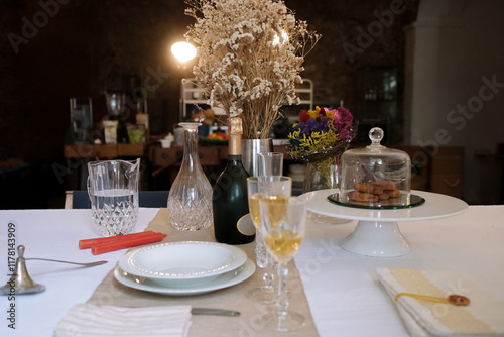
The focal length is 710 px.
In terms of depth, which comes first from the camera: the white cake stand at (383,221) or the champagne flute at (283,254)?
The champagne flute is nearer the lens.
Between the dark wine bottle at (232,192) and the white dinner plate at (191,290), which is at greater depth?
The dark wine bottle sits farther back.
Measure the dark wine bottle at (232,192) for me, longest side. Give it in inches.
11.3 in, roughly.
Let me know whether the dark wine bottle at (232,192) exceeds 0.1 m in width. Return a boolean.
false
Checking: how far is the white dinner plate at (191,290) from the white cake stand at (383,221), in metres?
That's roughly 0.466 m.
